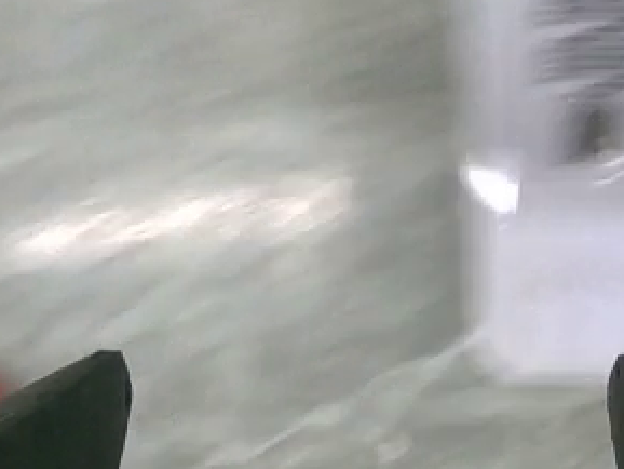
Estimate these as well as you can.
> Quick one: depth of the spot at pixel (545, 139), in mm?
185 mm
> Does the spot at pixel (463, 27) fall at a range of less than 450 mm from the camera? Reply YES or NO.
YES
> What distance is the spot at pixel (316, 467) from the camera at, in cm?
24.1 cm
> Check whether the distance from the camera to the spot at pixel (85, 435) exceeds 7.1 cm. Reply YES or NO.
YES
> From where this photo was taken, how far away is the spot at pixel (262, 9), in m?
0.188 m
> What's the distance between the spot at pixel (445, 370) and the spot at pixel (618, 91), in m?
0.083 m
